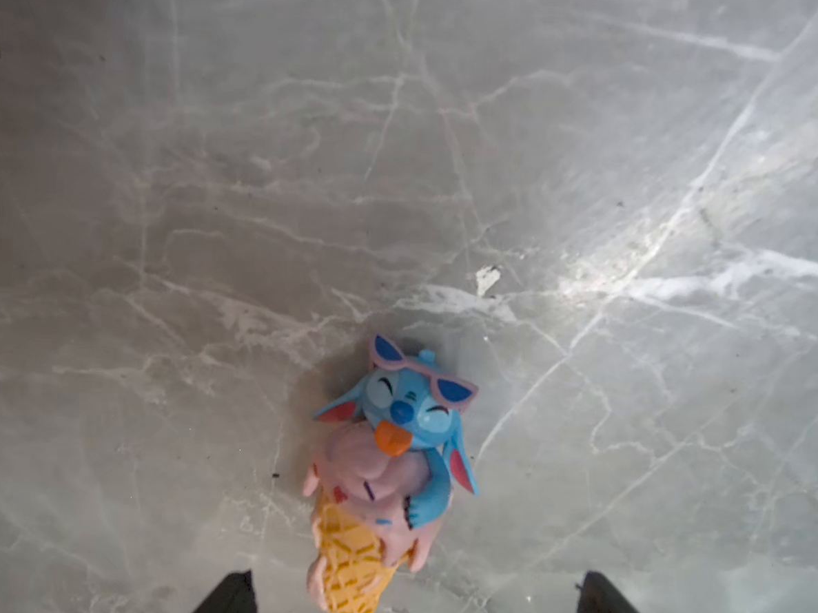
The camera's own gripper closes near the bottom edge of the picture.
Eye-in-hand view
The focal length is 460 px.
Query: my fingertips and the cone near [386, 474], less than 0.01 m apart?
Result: No.
